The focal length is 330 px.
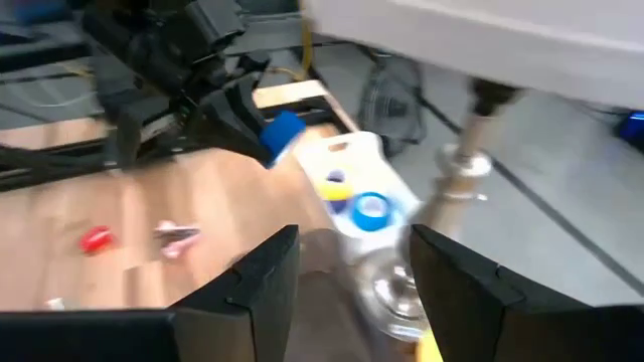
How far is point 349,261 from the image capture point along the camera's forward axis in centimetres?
44.2

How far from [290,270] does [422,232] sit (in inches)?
1.58

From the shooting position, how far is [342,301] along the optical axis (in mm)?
422

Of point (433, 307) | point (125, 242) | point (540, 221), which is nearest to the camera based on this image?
point (433, 307)

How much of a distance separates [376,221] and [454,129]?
1969 millimetres

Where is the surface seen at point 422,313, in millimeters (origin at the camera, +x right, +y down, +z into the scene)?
(107, 152, 374)

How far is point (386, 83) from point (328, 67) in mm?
1164

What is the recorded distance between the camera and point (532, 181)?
191.6cm

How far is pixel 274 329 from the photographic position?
2.94 inches

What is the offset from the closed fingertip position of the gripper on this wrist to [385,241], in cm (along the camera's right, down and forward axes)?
(6.6, 6.2, 32.6)

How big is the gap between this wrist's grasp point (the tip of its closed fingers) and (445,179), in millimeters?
183

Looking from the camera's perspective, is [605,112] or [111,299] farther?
[605,112]

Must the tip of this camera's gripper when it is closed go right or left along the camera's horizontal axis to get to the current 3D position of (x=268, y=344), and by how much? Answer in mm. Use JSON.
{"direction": "left", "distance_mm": 24}

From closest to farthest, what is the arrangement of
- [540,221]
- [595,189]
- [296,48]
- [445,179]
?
[445,179] → [540,221] → [595,189] → [296,48]

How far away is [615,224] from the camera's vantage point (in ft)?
5.606

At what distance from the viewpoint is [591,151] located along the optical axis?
7.135ft

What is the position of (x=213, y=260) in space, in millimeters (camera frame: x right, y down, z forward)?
(-161, 112, 455)

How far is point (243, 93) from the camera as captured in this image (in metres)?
0.314

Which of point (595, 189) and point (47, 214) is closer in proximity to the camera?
point (47, 214)

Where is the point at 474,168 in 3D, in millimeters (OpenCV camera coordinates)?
(113, -10, 253)

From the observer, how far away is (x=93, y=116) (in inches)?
26.24

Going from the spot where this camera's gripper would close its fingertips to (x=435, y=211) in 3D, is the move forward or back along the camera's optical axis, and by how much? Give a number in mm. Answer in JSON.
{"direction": "forward", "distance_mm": 184}

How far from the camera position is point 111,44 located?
28.7cm

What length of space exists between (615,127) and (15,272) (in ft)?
10.720

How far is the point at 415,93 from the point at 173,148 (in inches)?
60.21

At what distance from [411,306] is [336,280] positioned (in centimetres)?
10.5
